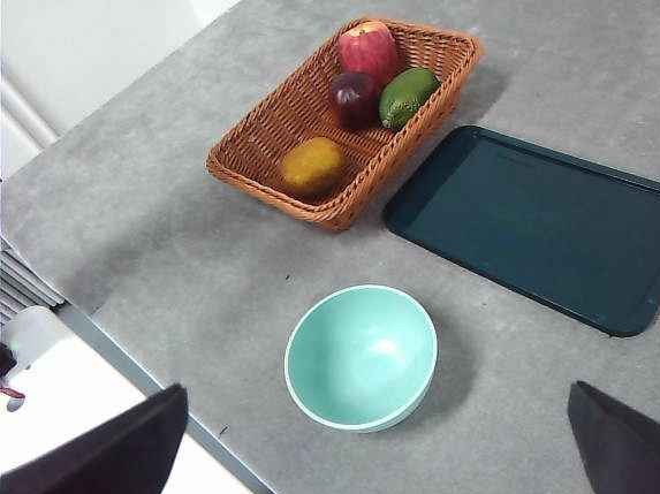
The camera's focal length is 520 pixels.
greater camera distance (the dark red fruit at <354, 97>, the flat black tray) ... The dark red fruit.
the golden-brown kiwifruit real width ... 7.1 centimetres.
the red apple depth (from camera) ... 58.6 centimetres.
